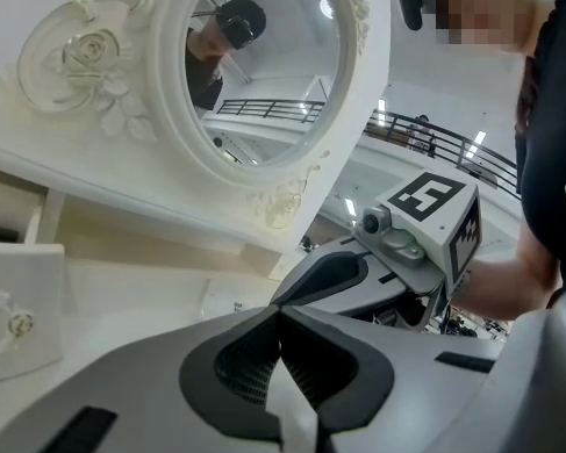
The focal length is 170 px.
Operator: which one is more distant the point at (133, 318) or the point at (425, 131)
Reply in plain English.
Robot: The point at (425, 131) is the more distant one.
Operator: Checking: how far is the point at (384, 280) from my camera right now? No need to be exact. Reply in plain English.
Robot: 123 millimeters from the camera.
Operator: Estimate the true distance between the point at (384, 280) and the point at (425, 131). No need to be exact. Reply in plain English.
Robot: The distance is about 3872 millimeters.
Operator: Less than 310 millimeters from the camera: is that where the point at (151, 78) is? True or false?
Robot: True.
